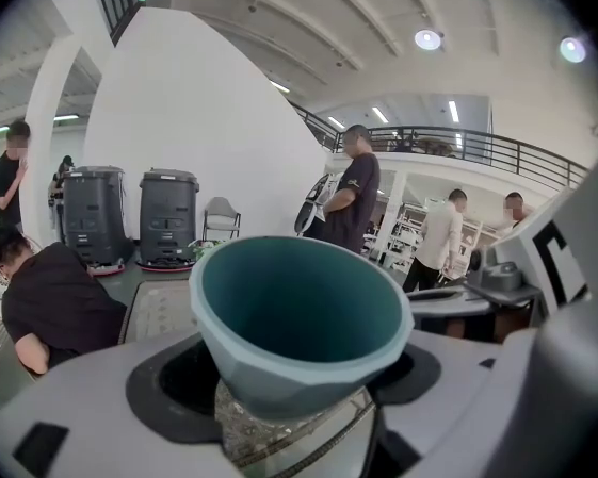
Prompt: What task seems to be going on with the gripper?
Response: The gripper seems to be holding or picking up a teal cup.

Prompt: Which is at a greater distance from the camera, the spot seen at (158, 307) or the point at (368, 168)? Use a full sentence.
Response: From the camera's viewpoint, the farther of the spot seen at (158, 307) and the point at (368, 168) is the point at (368, 168).

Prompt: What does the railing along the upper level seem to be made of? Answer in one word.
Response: Metal

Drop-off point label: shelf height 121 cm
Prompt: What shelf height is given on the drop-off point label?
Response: 121 cm

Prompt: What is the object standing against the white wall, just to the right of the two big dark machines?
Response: It is a chair with a light-coloured back.

